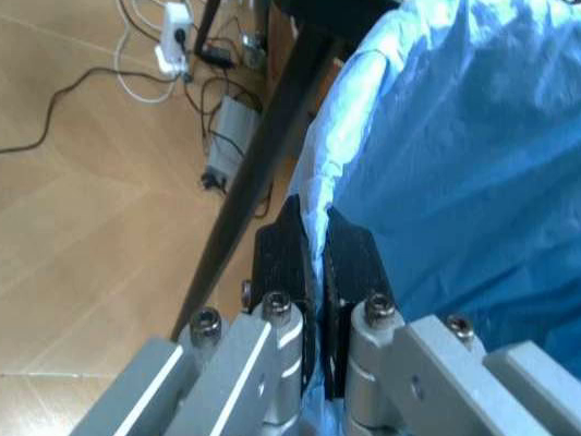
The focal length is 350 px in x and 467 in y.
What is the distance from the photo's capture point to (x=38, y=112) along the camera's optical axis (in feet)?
3.085

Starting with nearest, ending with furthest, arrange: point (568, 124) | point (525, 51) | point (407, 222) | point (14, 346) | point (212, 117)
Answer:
point (525, 51), point (568, 124), point (407, 222), point (14, 346), point (212, 117)

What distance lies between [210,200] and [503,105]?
0.943 metres

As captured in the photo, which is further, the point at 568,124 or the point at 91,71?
the point at 91,71

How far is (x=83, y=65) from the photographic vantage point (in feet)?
3.501

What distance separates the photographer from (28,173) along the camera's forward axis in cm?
86.1

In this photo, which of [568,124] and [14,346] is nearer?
[568,124]

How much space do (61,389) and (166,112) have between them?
67.0 centimetres

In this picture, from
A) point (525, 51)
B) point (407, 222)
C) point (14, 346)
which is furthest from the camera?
point (14, 346)

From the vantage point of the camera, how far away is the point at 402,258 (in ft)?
0.810

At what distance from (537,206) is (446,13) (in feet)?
0.391

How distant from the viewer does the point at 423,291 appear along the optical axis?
254 millimetres

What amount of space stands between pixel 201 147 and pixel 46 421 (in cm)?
68.1

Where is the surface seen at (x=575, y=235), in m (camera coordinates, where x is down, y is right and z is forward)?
(0.008, 0.164, 0.206)

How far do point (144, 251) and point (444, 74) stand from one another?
0.872 m

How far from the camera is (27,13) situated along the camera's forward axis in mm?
1062

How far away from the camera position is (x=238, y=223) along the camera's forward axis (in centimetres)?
52.5

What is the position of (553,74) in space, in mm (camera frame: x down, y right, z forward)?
(-52, 127, 173)

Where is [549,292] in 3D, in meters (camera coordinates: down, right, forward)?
(0.034, 0.159, 0.219)

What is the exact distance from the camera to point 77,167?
3.026ft

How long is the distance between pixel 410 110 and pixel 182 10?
1.128 metres

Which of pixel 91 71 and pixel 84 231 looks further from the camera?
pixel 91 71

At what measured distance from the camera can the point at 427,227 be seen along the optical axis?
0.772ft
